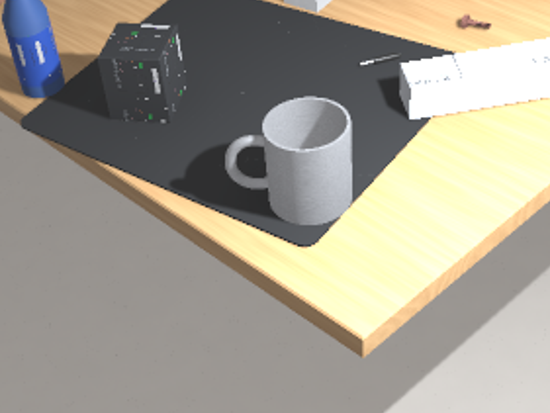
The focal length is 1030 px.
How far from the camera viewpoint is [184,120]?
108.0 cm

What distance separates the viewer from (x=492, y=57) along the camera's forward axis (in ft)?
3.438

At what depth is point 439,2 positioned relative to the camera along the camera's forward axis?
3.940 feet

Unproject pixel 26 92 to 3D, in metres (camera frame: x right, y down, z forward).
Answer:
(-0.277, -0.128, 1.132)

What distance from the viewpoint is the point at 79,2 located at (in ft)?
4.190

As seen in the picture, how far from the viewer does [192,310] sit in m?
2.010

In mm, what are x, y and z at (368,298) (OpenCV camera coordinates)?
(76, 77, 887)

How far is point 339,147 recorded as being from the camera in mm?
905

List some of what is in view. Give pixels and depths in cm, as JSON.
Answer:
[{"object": "box", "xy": [515, 73], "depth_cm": 103.2}, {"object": "mug", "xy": [302, 173], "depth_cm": 91.0}, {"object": "bottle", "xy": [30, 38], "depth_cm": 107.8}]

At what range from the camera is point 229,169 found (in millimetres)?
949

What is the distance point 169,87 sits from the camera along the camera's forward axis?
3.487 ft
